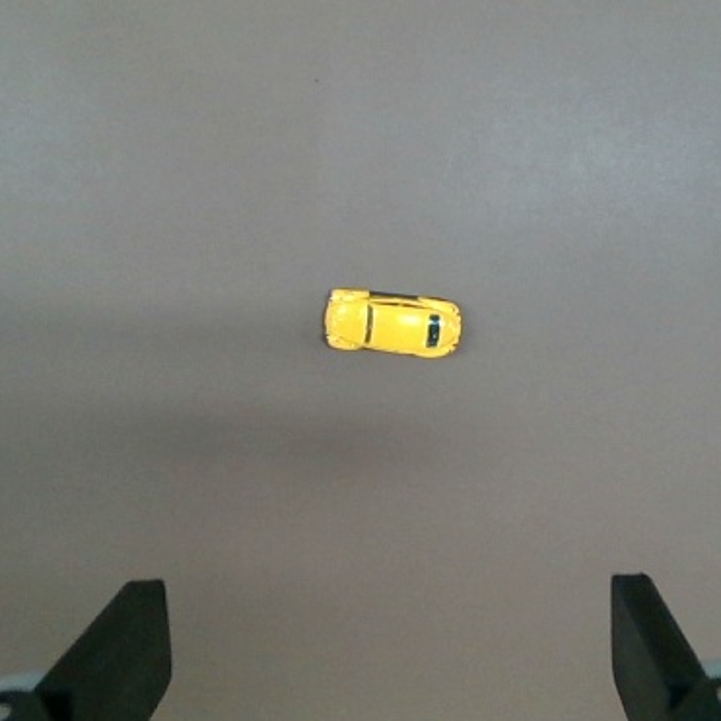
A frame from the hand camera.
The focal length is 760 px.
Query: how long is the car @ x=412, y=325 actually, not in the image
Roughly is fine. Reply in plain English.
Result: Best guess, 101 millimetres.
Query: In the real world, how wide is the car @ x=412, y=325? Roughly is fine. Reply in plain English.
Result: I'd estimate 44 millimetres.
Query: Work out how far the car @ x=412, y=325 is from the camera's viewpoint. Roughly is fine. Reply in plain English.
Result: About 564 millimetres from the camera.
